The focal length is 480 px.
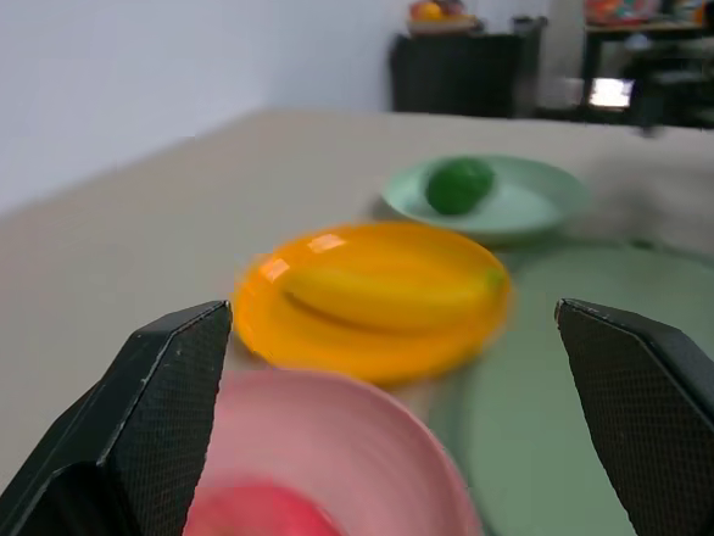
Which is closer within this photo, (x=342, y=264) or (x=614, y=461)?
(x=614, y=461)

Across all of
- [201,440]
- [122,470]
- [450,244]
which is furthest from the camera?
[450,244]

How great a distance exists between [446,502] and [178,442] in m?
0.158

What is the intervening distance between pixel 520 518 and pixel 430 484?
4.0cm

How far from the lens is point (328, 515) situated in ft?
0.684

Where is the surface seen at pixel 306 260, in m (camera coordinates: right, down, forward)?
(-0.042, -0.006, 0.398)

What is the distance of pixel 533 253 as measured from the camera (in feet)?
1.276

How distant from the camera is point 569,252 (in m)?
0.385

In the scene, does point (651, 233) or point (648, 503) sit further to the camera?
point (651, 233)

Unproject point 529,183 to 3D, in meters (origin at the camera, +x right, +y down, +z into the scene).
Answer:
(0.176, -0.087, 0.493)

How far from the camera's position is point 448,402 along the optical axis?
0.262 m

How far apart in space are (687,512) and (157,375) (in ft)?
0.240

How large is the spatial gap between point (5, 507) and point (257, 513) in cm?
17.6

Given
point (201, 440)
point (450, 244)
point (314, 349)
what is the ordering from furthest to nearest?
point (450, 244) → point (314, 349) → point (201, 440)

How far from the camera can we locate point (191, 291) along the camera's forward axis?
0.387m

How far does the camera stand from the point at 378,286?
1.058ft

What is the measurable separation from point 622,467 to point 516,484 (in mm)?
158

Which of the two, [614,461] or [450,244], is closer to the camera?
[614,461]

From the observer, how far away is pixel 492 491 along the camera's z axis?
8.43 inches

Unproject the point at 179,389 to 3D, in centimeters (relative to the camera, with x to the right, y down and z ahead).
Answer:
(-2.7, 1.9, 7.3)

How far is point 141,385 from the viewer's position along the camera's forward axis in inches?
2.53

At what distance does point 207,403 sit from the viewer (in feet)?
0.280

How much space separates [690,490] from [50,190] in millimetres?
736
